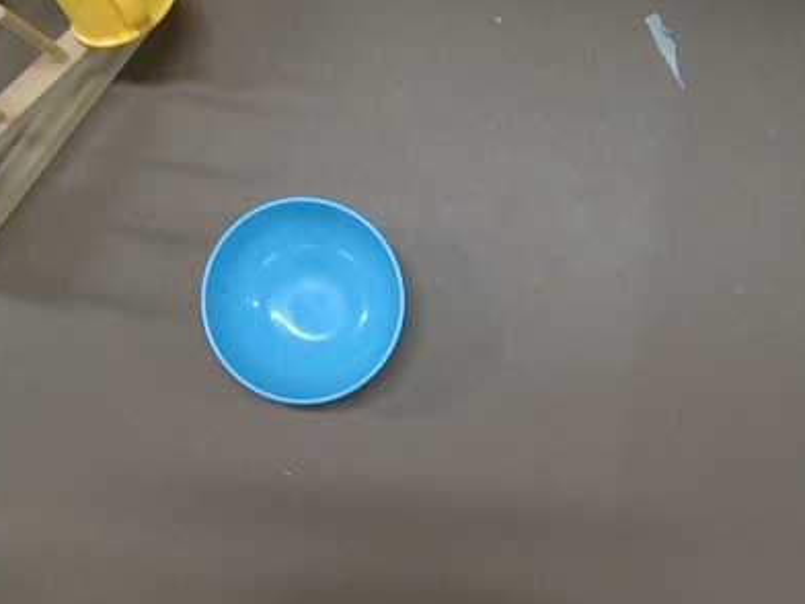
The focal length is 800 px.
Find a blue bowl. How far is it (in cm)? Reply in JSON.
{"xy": [304, 300], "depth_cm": 55.6}
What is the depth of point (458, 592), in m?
0.580
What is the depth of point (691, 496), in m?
0.565
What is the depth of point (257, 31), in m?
0.556
